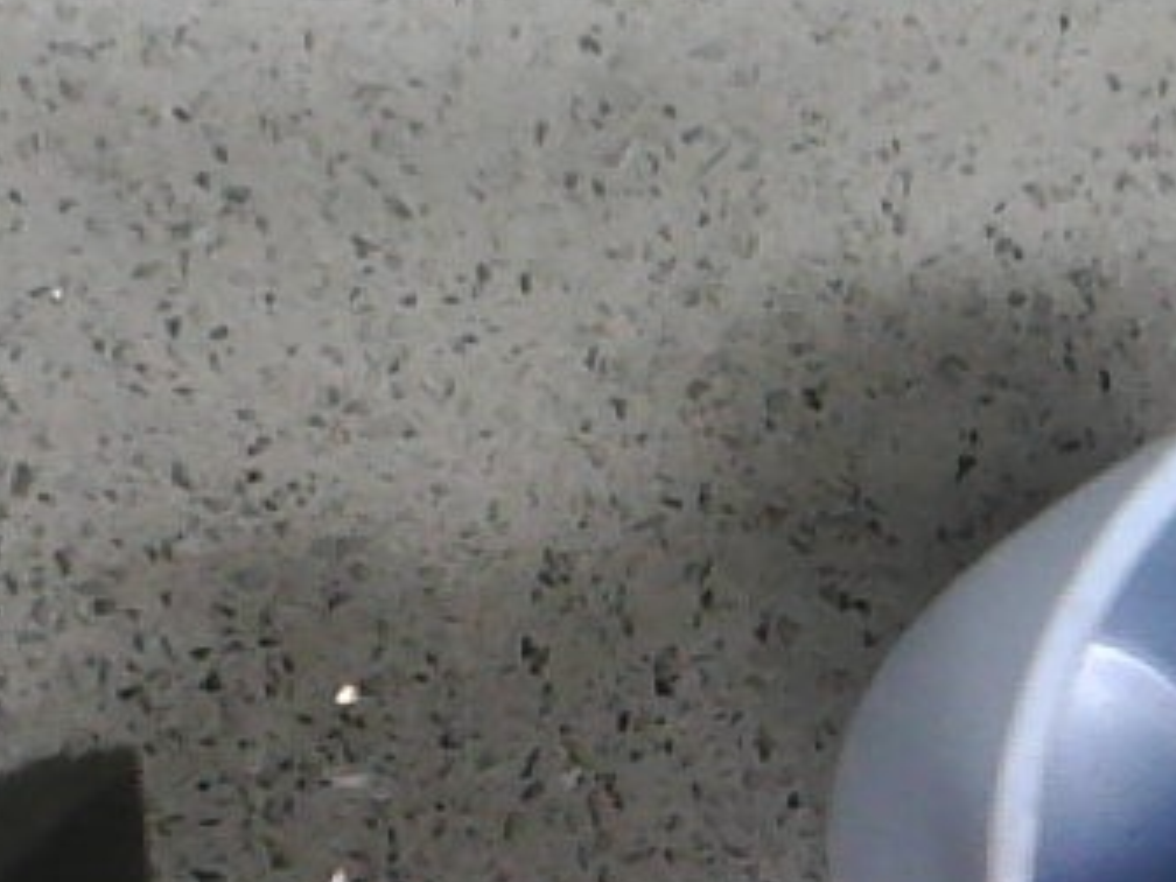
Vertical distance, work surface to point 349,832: 0 cm
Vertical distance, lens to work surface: 20 cm
